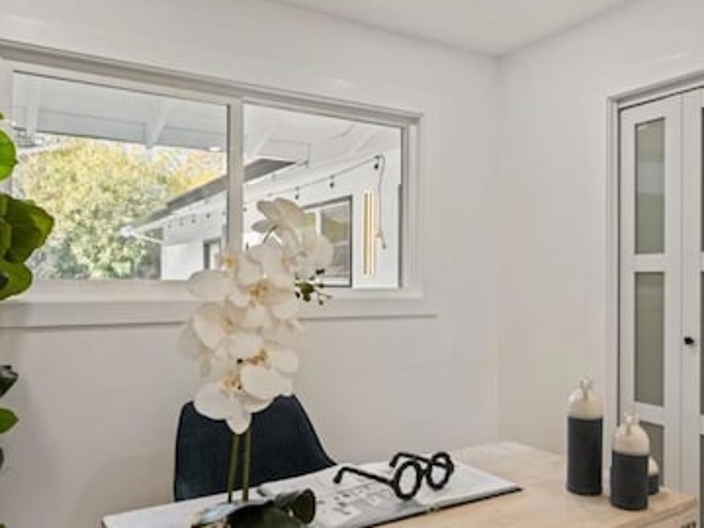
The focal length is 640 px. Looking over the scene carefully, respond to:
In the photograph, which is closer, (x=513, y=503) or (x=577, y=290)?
(x=513, y=503)

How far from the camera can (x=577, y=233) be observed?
3097mm

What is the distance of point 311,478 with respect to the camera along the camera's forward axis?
188cm

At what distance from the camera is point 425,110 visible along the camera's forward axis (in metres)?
3.34

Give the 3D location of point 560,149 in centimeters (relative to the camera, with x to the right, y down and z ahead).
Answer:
(107, -58, 320)

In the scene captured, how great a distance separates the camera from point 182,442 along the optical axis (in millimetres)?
2310

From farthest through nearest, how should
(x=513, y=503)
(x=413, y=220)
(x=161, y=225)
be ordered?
1. (x=413, y=220)
2. (x=161, y=225)
3. (x=513, y=503)

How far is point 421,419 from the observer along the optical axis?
3.30 metres

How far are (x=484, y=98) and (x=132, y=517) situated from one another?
9.21 ft

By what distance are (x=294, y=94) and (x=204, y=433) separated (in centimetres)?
157

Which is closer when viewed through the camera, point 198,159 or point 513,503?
point 513,503

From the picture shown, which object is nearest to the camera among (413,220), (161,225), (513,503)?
(513,503)

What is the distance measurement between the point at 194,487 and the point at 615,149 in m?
2.34

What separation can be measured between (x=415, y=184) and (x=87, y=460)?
1989 millimetres

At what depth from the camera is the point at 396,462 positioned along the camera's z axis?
1.80 m

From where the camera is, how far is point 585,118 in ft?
10.1

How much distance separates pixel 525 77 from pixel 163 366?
2366mm

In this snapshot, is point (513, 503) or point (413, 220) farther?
point (413, 220)

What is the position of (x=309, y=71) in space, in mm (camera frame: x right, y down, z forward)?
(-190, -899, 3005)

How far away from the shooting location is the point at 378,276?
3378mm

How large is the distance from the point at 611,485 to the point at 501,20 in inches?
90.7

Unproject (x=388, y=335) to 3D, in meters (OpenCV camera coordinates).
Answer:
(0.19, 0.36, 3.20)

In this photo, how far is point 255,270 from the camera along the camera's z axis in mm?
1078
